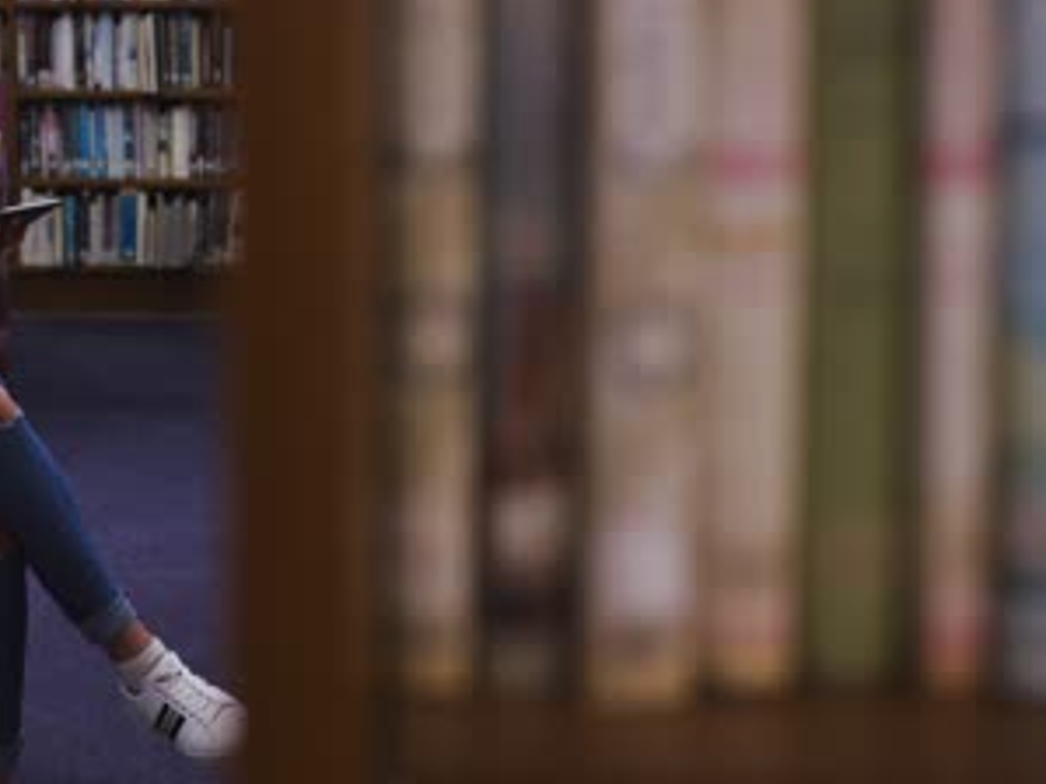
open gripper how much for the white sneaker @ [187, 712]? -> About 0.3 ft
